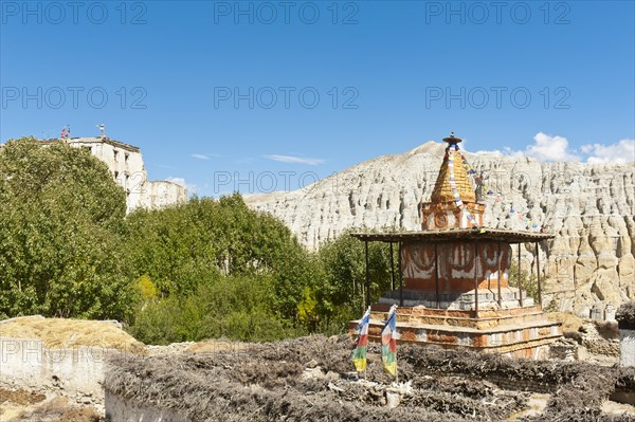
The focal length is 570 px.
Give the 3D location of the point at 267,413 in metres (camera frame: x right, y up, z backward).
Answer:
(-0.81, -3.27, -9.20)

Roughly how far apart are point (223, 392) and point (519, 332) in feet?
47.0

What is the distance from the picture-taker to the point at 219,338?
80.3ft

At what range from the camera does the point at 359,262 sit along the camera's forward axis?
101ft

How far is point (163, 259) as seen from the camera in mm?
35719

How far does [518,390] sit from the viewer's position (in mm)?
13531

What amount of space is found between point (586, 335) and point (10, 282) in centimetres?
2494

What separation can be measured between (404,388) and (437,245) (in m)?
11.2

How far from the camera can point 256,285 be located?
108 ft

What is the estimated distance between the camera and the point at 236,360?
14.5 metres

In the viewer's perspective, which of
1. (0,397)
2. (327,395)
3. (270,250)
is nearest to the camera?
(327,395)

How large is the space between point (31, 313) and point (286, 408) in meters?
18.9

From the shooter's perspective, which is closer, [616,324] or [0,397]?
[0,397]

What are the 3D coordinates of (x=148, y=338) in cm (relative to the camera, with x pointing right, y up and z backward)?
(-752, -571, -2536)

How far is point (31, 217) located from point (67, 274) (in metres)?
3.16

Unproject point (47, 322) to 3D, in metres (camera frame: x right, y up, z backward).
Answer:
(-10.01, -4.11, -21.06)

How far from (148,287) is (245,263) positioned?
23.6 ft

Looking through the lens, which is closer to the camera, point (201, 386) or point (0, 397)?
point (201, 386)

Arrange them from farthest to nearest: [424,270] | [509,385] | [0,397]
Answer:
[424,270] > [0,397] > [509,385]

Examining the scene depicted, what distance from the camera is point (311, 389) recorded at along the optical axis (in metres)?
12.7

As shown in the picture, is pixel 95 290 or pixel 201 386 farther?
pixel 95 290

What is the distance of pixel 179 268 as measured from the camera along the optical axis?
3528 cm

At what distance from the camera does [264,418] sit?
912 cm
